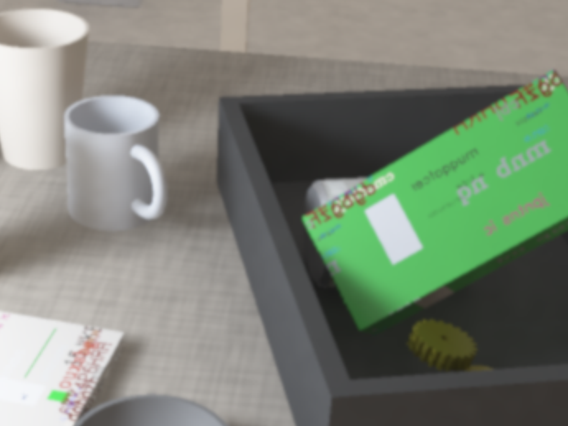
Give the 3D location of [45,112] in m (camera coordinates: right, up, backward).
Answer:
(-0.190, 0.080, -0.954)

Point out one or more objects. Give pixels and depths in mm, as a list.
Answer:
- box (465, 204): 740 mm
- cup (33, 81): 935 mm
- mug (114, 163): 877 mm

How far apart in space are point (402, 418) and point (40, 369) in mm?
234

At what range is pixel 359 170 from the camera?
3.245 ft

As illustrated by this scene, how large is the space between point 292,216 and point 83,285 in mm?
182

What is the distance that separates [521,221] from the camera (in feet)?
2.38

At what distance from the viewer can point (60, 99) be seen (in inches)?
37.55

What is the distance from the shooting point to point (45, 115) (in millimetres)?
956

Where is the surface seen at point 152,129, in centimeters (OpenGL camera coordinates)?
(-9.7, 6.2, -88.5)

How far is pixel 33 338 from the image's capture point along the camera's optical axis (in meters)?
0.76

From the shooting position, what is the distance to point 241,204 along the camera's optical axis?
868 mm

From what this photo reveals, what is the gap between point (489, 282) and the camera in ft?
2.84

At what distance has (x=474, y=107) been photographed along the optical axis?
98.2 centimetres
